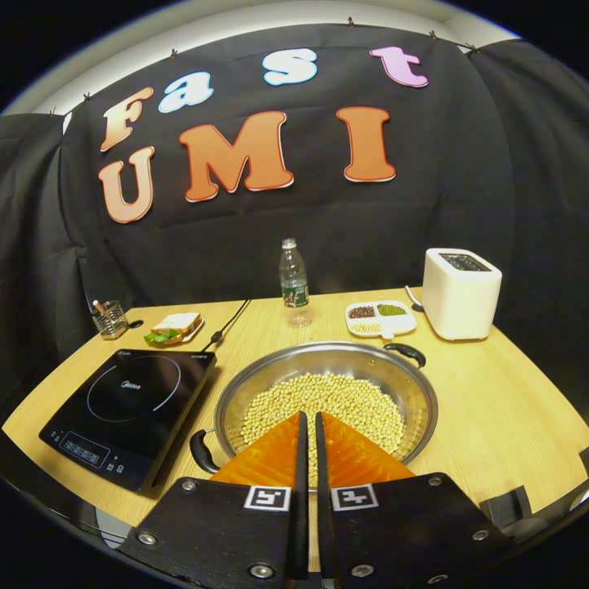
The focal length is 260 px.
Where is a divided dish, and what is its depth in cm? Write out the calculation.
Pixel: (380, 317)
Opposite edges: (345, 319), (415, 319)
Size in the image = 415 - 345 = 70 px
Actual size ≈ 16.1 cm
Distance = focal length × actual size / size in the image = 260 × 16.1 / 70 = 59.8 cm
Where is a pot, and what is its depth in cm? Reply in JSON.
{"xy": [326, 401], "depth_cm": 35.8}
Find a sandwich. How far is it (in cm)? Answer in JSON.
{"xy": [173, 325], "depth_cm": 58.7}
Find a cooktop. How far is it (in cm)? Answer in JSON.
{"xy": [130, 412], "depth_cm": 30.2}
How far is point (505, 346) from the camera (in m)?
0.404
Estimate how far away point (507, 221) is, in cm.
67.7
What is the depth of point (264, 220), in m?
0.780
